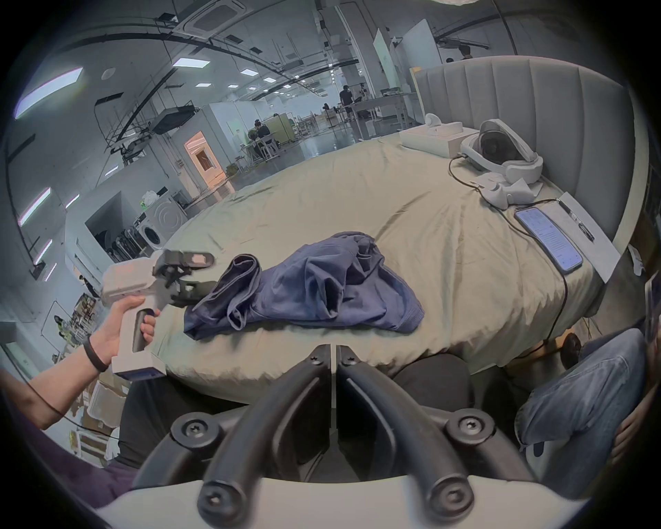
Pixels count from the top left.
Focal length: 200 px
Seen from the camera, the spot at pixel [177, 220] lies at a depth of 2.341 m.
The nearer to the camera, of the spot at pixel [319, 326] and the spot at pixel [431, 144], is the spot at pixel [319, 326].
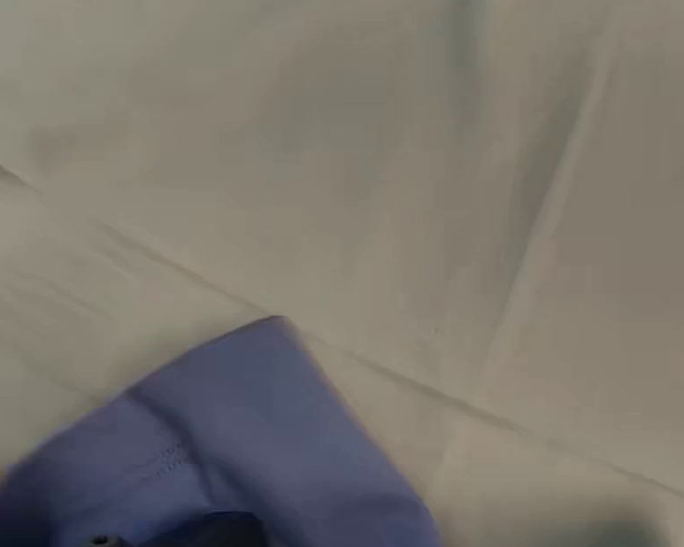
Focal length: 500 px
Seen from the camera, the spot at pixel [554, 361] lies at a depth of 0.098 m.
The nearer to the camera, of the spot at pixel [171, 202] and the spot at pixel [645, 372], is the spot at pixel [645, 372].
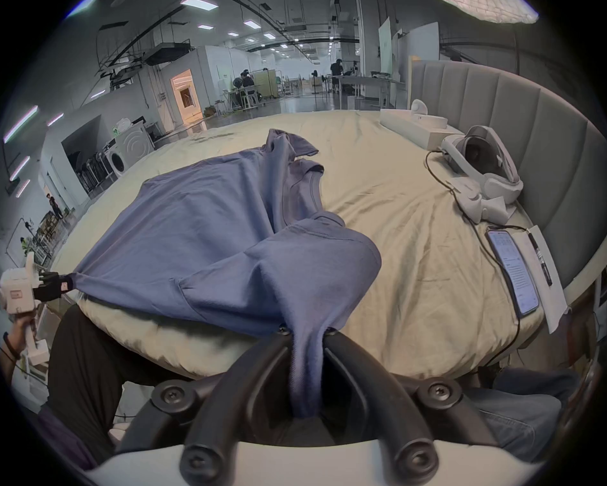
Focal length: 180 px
Seen from the camera, the spot at pixel [195, 299] lies at a depth of 0.151 m.
The nearer to the camera, of the spot at pixel [204, 232] and the spot at pixel [215, 93], is the spot at pixel [204, 232].
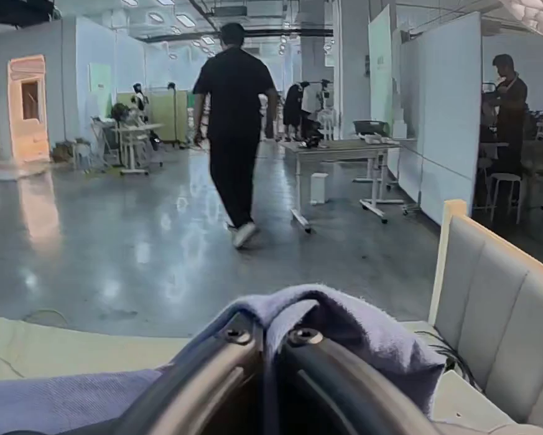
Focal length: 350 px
Seen from the camera, the spot at pixel [188, 226] lies at a depth of 3.237 m.
The nearer to the camera, of the spot at pixel [323, 213] and the spot at pixel [88, 248], is the spot at pixel [88, 248].
